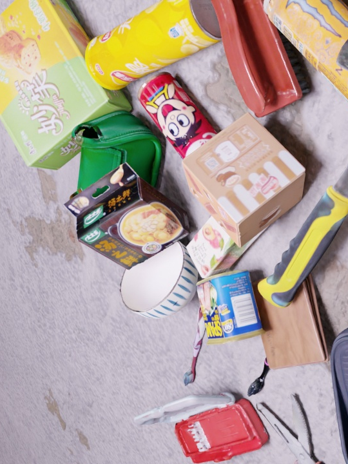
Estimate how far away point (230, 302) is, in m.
0.722
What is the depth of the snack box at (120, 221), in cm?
78.6
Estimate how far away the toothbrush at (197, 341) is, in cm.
88.7
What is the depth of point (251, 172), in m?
0.603
